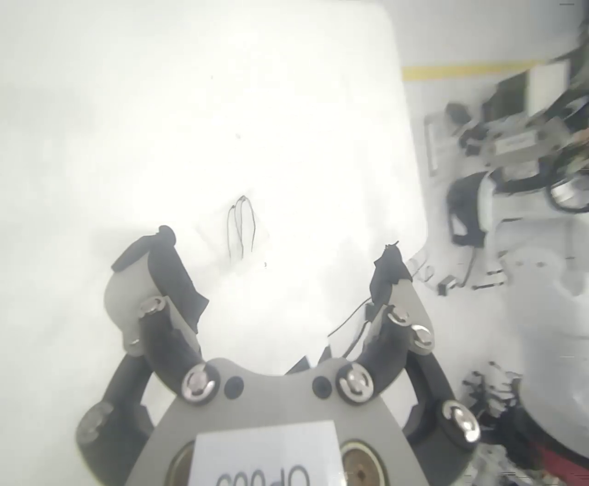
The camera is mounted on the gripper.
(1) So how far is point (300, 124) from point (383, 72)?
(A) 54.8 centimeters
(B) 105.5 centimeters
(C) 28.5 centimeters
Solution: (C) 28.5 centimeters
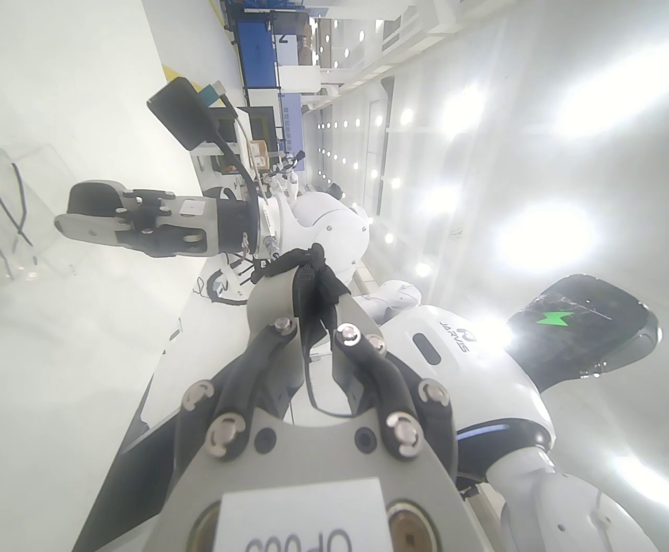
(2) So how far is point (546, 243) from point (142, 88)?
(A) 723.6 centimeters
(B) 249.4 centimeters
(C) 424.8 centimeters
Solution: (C) 424.8 centimeters
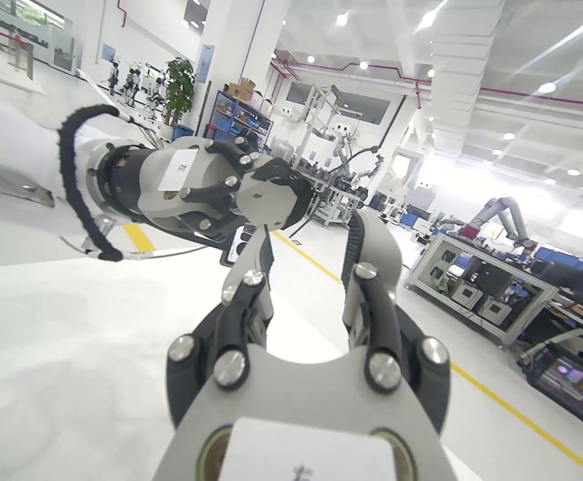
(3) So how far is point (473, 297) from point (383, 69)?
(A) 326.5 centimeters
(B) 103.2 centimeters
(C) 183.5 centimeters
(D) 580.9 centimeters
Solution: (D) 580.9 centimeters
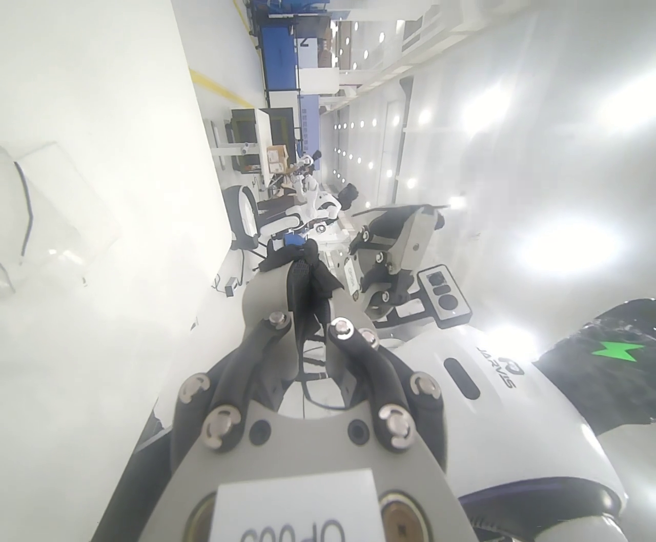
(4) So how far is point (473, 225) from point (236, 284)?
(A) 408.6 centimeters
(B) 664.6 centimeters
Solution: (A) 408.6 centimeters
